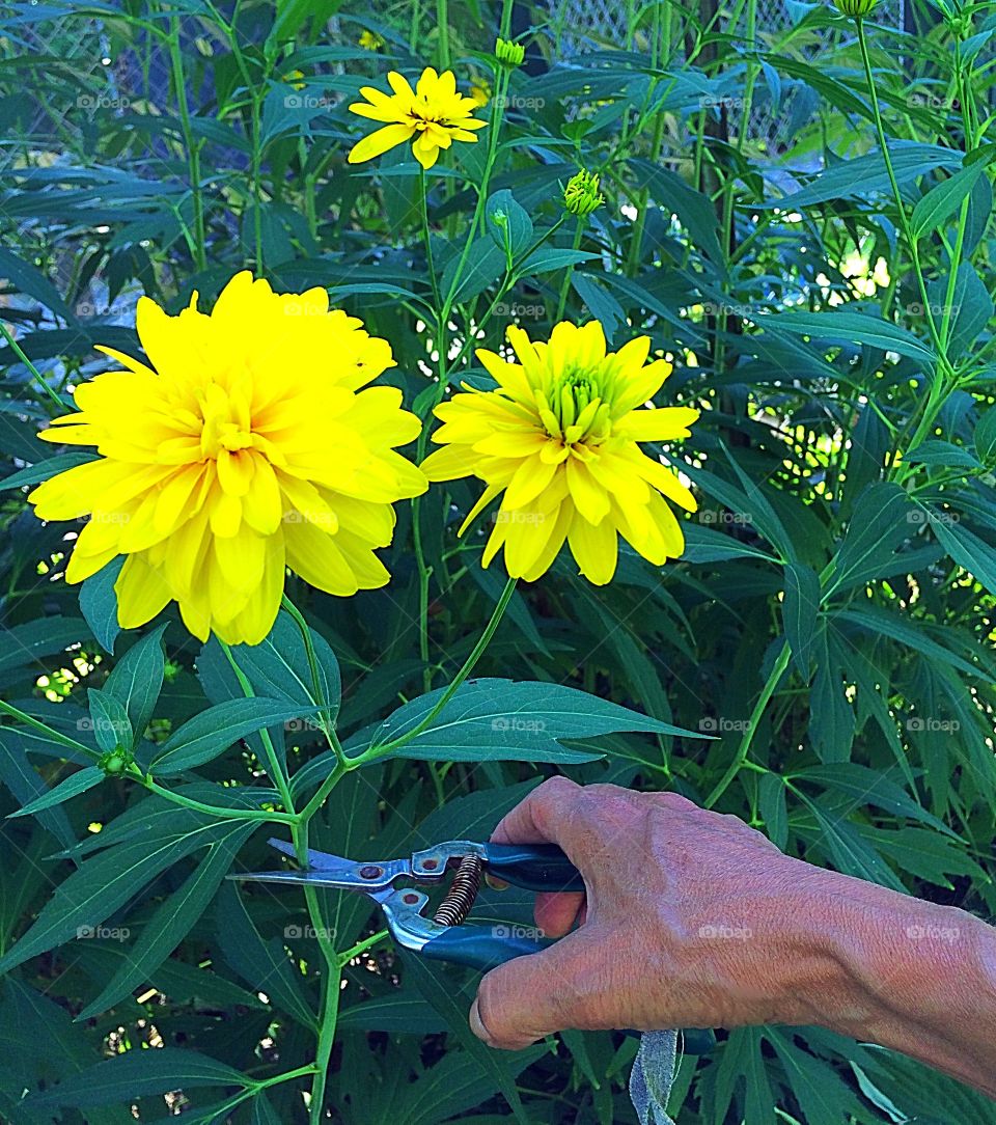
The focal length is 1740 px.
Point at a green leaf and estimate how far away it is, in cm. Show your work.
Position in the image: (509, 722)
Endpoints: (351, 739), (698, 736)
Size in pixels = √((698 - 351)² + (739 - 736)²) = 347 px
True size ≈ 12.0 cm
Distance from the camera = focal length × true size / size in pixels = 1740 × 12.0 / 347 = 60.2 cm
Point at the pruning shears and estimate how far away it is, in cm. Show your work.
Position in the image: (454, 903)
Endpoints: (228, 876), (714, 1035)
Size in pixels = √((714 - 228)² + (1035 - 876)²) = 511 px
True size ≈ 19.6 cm
Distance from the camera = focal length × true size / size in pixels = 1740 × 19.6 / 511 = 66.7 cm
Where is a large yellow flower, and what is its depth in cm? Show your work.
Position in the image: (238, 461)
Endpoints: (68, 573), (392, 360)
Size in pixels = √((392 - 68)² + (573 - 360)²) = 388 px
True size ≈ 11.3 cm
Distance from the camera = focal length × true size / size in pixels = 1740 × 11.3 / 388 = 50.7 cm
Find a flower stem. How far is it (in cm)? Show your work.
Position in the image: (452, 686)
Endpoints: (364, 763), (515, 578)
Size in pixels = √((515 - 364)² + (763 - 578)²) = 239 px
True size ≈ 7.5 cm
Distance from the camera = focal length × true size / size in pixels = 1740 × 7.5 / 239 = 54.6 cm
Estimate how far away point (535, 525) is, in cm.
53.0
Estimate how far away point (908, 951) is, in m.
0.591
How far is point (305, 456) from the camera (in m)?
0.498
